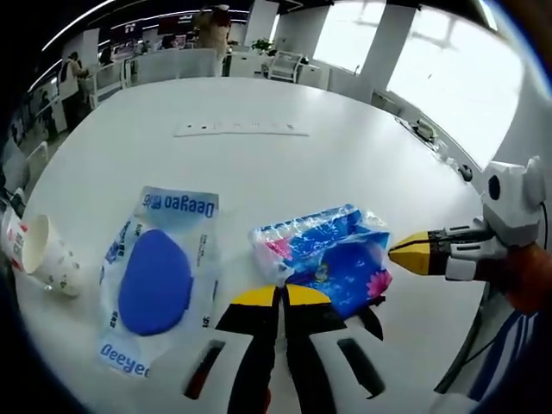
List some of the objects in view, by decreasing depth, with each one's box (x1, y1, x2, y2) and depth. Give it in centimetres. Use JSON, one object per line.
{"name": "white strip", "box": [173, 118, 310, 137], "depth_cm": 31.9}
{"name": "white blue plastic packet", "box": [250, 204, 392, 318], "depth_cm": 14.9}
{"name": "white blue plastic packet", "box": [97, 187, 220, 377], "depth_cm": 12.9}
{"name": "blue oval object", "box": [118, 229, 193, 336], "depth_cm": 12.5}

